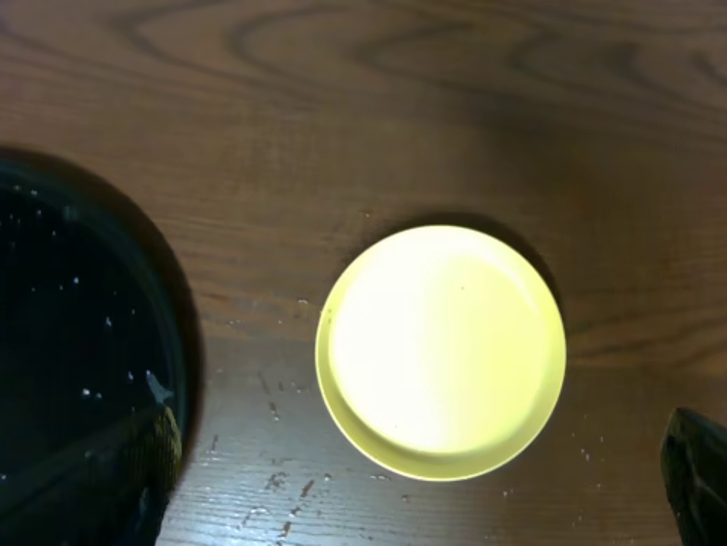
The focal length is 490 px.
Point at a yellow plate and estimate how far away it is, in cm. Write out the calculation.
Pixel: (441, 349)
Opposite edges: (440, 225), (440, 481)
Apparent size = 481 - 225 = 256 px
True size ≈ 19.1 cm
Depth = focal length * true size / apparent size = 490 * 19.1 / 256 = 36.6 cm
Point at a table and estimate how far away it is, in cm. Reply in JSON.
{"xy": [691, 152], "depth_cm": 42.6}
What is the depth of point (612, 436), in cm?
39.3
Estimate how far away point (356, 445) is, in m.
0.357
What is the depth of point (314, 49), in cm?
41.3
